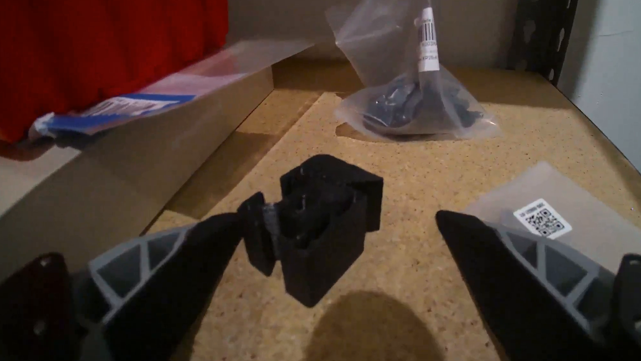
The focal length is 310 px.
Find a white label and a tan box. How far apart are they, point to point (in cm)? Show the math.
White label: pixel (544, 222), depth ≈ 11.7 cm
Tan box: pixel (85, 195), depth ≈ 8.8 cm
Offset across the image ≈ 16.3 cm
Depth offset = 11.7 - 8.8 = 2.9 cm
Distance = √(offset across the image² + depth offset²) = √(16.3² + 2.9²) = 16.6 cm
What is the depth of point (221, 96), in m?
0.170
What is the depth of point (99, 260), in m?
0.067
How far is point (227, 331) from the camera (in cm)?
8.5
